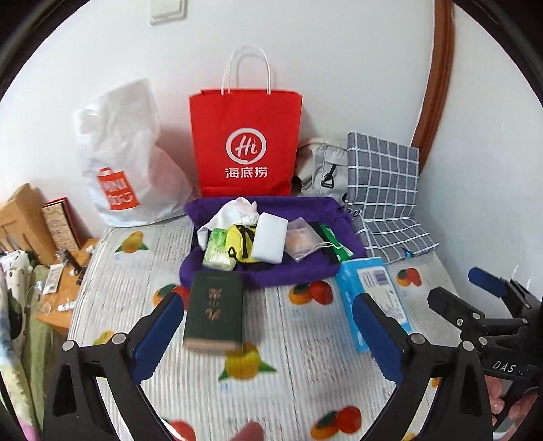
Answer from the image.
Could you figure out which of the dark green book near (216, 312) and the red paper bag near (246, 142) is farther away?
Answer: the red paper bag
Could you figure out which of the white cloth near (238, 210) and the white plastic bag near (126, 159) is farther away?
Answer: the white cloth
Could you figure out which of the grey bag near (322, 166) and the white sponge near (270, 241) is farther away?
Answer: the grey bag
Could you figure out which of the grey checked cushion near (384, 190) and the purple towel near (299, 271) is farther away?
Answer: the grey checked cushion
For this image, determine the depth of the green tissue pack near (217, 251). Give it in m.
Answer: 0.367 m
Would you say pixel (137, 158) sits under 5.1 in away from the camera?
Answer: nope
